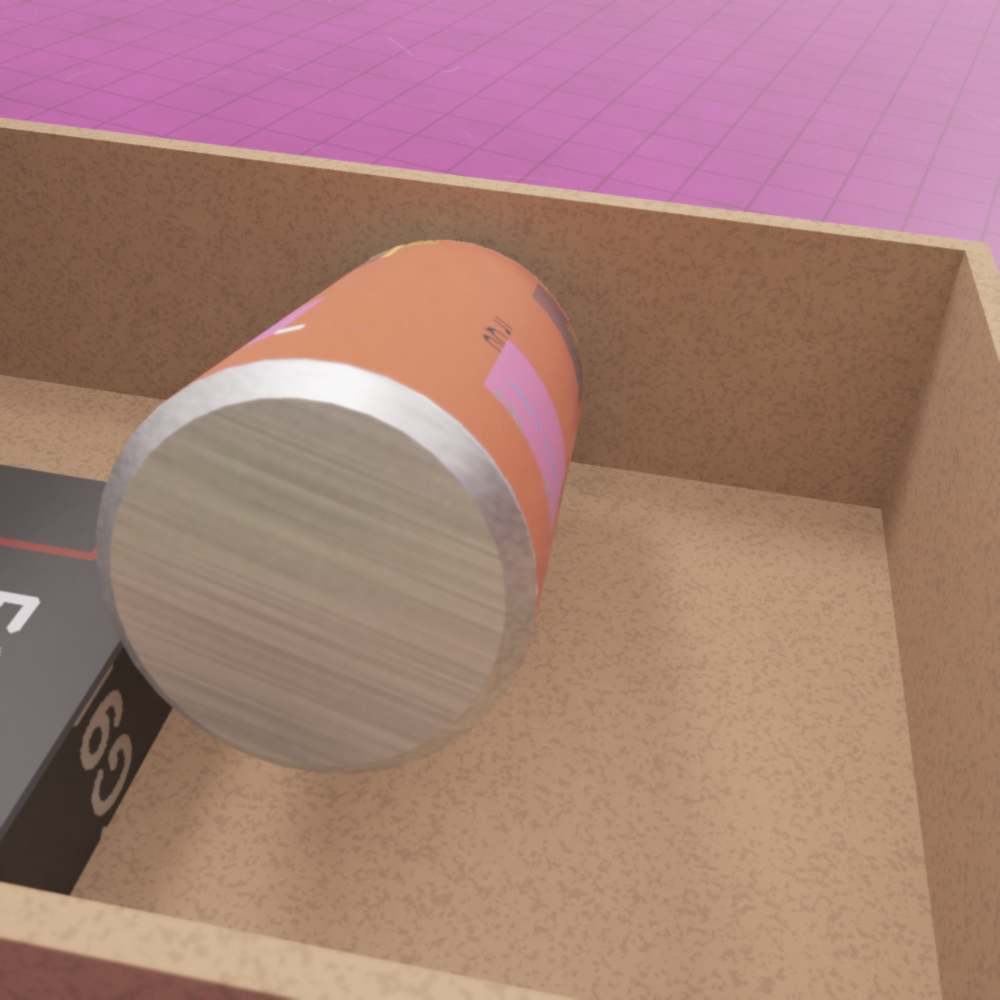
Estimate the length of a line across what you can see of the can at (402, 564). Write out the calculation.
Real size ≈ 6.5 cm
Endpoints: (249, 343), (497, 701)
Size in pixels = sqrt((497 - 249)^2 + (701 - 343)^2) = 436 px
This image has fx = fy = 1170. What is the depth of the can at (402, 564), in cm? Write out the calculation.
Depth = focal length * real size / size in pixels = 1170 * 6.5 / 436 = 17.4 cm
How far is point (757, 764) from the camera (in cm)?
23.0
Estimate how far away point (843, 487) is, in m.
0.30
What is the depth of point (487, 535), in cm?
16.0
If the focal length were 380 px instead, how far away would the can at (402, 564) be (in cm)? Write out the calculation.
Depth = focal length * real size / size in pixels = 380 * 6.5 / 436 = 5.7 cm
